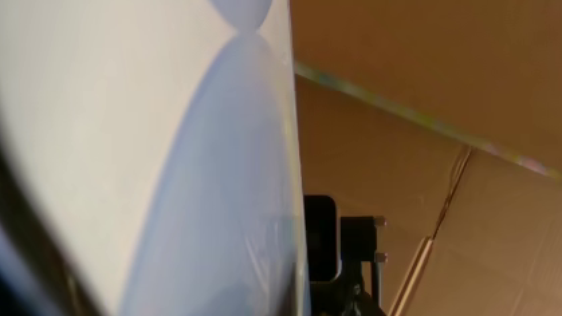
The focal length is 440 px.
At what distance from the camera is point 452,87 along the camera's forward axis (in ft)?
2.337

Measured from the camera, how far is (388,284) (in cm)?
88.3

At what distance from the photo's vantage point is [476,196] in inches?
35.32

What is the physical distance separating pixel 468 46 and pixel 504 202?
1.454 feet

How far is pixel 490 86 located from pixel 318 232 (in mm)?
551

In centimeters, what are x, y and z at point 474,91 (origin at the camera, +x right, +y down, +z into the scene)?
(30.4, -10.5, 68.8)

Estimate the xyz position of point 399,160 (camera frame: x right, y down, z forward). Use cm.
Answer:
(25.1, 0.4, 93.2)

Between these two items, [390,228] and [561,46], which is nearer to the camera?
[561,46]

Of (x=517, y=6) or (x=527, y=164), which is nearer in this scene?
(x=517, y=6)

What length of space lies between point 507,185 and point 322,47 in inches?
18.78

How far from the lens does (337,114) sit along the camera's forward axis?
0.973 meters

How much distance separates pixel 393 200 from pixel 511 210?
0.235 meters

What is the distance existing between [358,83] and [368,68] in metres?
0.090

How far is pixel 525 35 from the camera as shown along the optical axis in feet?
1.657

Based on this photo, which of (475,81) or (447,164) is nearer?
(475,81)

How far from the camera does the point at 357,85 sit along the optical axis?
0.895m

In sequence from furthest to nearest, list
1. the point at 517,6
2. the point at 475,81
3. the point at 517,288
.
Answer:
the point at 517,288
the point at 475,81
the point at 517,6

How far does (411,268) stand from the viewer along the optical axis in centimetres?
88.4

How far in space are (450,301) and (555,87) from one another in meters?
0.477

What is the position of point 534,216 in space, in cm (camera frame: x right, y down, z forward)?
(51.0, 11.8, 87.6)

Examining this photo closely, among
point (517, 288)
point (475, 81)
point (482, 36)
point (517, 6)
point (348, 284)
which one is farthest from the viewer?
point (517, 288)

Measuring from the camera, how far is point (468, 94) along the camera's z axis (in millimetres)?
705

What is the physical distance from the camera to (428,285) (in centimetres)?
87.3
